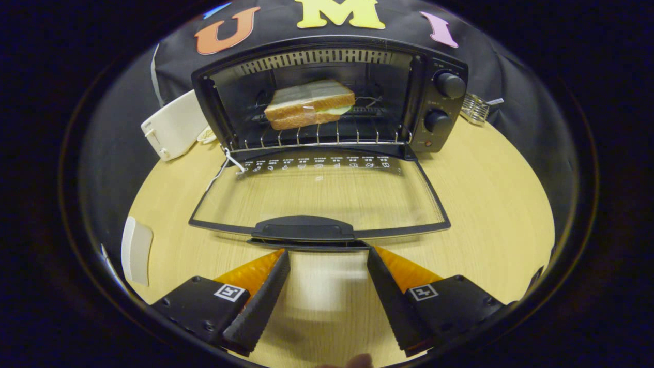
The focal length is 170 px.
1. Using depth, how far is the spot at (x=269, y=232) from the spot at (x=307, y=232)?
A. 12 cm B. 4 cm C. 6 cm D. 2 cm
B
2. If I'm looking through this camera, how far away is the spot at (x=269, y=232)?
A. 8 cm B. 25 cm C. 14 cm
C
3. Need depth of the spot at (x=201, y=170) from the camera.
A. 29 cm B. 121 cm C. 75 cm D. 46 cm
A
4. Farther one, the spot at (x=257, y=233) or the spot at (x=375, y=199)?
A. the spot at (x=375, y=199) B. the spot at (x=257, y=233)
A
